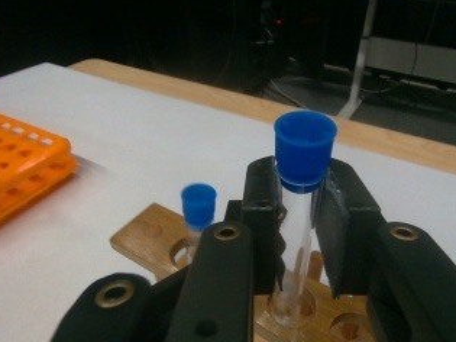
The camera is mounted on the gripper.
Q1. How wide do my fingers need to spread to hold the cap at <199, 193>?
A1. roughly 1.4 cm

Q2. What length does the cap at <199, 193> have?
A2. roughly 2.2 cm

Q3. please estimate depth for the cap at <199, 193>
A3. roughly 14.7 cm

